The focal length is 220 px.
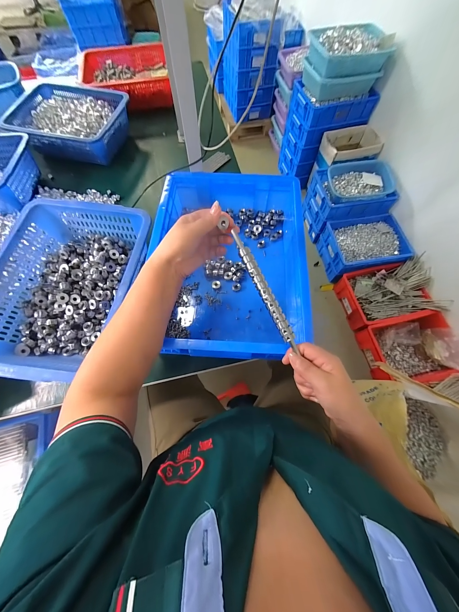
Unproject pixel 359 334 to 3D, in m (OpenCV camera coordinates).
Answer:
(0.705, 0.152, 1.180)

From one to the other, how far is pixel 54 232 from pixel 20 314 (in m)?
0.198

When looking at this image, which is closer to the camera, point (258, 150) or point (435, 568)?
point (435, 568)

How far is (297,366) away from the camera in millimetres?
315

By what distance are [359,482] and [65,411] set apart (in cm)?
34.5

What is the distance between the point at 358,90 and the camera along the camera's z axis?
1.262 m

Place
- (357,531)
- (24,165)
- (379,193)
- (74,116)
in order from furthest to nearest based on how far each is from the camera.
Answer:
(379,193) → (74,116) → (24,165) → (357,531)

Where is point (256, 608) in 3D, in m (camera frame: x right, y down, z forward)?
(0.016, 0.180, 0.129)

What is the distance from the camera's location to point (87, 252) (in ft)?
1.646

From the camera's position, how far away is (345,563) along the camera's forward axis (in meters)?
0.154

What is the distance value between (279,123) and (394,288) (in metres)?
1.497

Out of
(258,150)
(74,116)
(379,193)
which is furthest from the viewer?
(258,150)

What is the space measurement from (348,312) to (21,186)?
1.463 metres

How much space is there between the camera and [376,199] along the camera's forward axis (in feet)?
4.226

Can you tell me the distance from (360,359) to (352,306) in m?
0.298

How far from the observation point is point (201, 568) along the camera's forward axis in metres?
0.139

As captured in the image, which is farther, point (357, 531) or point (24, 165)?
point (24, 165)

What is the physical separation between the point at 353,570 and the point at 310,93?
1.857 meters

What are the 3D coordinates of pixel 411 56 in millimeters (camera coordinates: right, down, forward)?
(1147, -1573, 1373)

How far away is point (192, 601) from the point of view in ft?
0.412

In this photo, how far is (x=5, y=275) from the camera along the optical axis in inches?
17.01

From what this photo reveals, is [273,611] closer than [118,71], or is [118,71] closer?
[273,611]

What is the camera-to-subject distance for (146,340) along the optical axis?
31.5 centimetres
